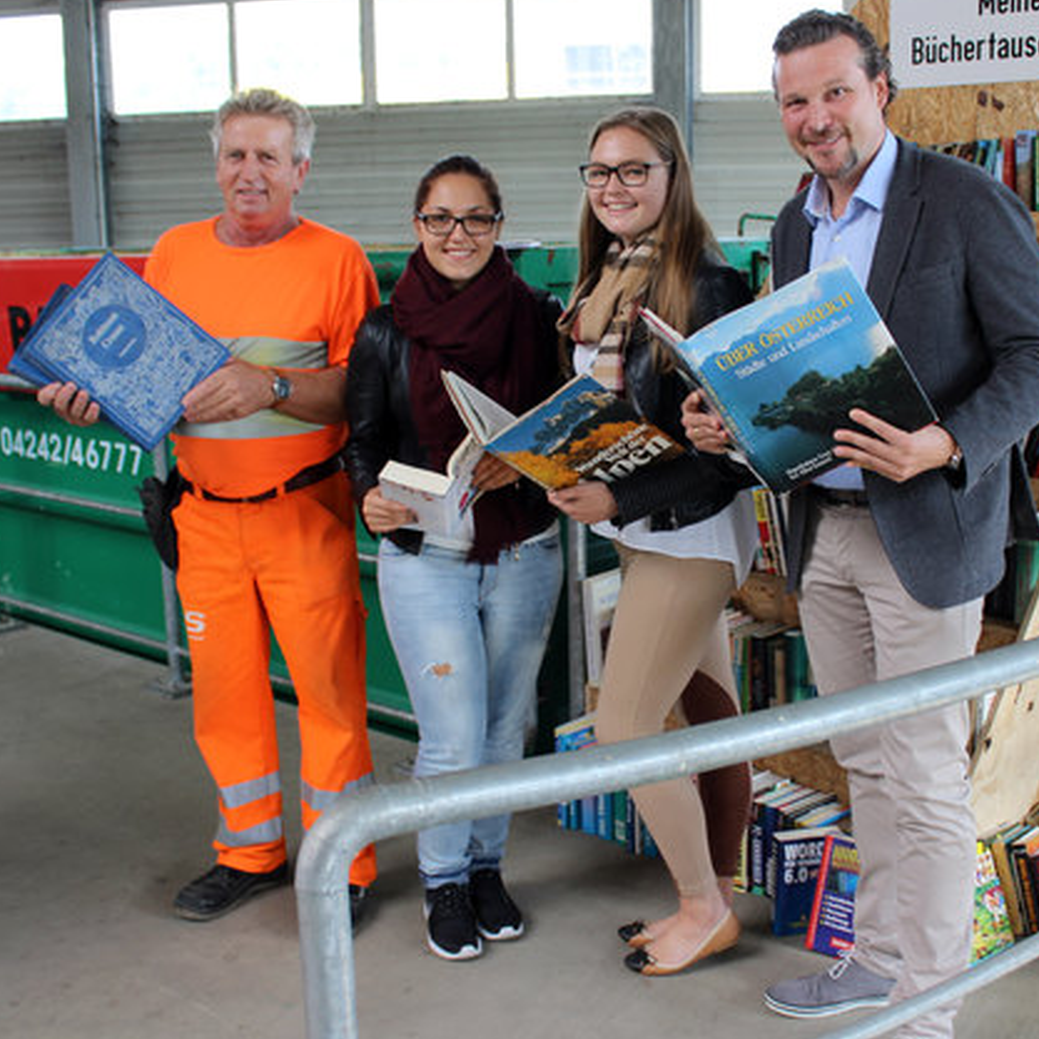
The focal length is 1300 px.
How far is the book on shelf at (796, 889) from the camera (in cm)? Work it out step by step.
Opposite edges: (802, 829), (778, 936)
True size ~ 24.5 cm
Apparent size = sqrt((802 - 778)**2 + (936 - 829)**2) = 110 px
Distance = focal length * true size / apparent size = 1300 * 24.5 / 110 = 289.5 cm
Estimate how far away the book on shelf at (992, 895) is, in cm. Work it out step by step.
Opposite edges: (984, 842), (979, 961)
True size ~ 25.9 cm
Apparent size = sqrt((984 - 979)**2 + (961 - 842)**2) = 119 px
Distance = focal length * true size / apparent size = 1300 * 25.9 / 119 = 282.9 cm
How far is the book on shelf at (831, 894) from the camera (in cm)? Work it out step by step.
Opposite edges: (849, 835), (826, 956)
True size ~ 26.8 cm
Apparent size = sqrt((849 - 826)**2 + (956 - 835)**2) = 123 px
Distance = focal length * true size / apparent size = 1300 * 26.8 / 123 = 283.3 cm
